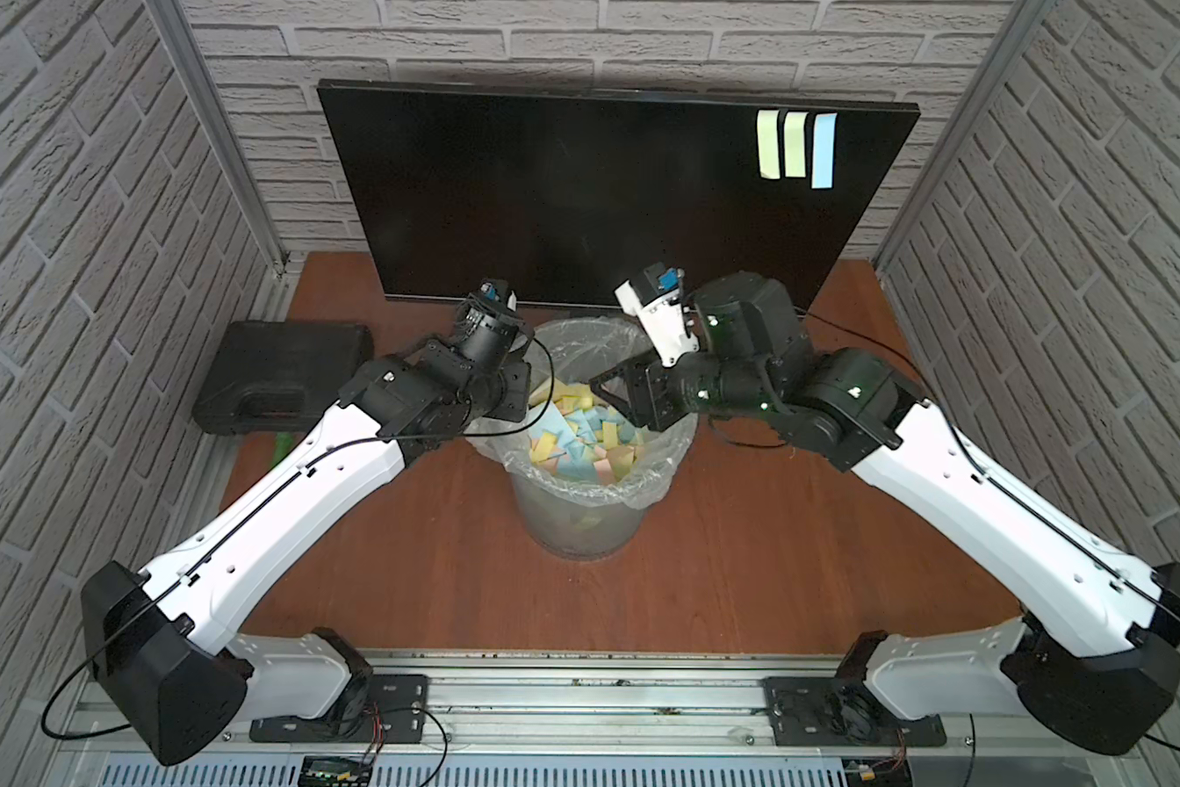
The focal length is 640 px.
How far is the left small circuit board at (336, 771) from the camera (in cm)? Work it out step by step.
Edges: (299, 771), (373, 771)
True size ≈ 9.0 cm
Size in the image = 373 - 299 = 74 px
Distance from the camera = focal length · true size / size in the image = 640 · 9.0 / 74 = 77.8 cm
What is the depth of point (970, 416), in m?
1.017
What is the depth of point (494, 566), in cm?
87.1
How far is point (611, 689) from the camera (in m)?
0.784
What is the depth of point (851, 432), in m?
0.457
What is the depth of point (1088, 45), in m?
0.798
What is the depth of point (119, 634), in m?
0.392
